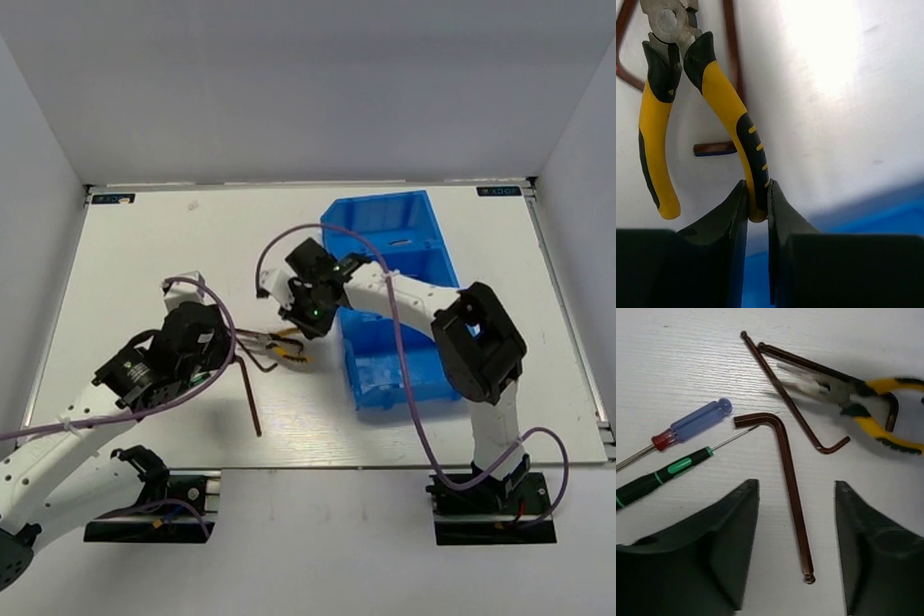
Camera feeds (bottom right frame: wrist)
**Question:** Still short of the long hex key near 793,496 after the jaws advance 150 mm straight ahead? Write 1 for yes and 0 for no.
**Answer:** 0

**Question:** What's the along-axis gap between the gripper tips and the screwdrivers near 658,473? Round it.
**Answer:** 3 in

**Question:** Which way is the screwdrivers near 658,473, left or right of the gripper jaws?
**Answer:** left

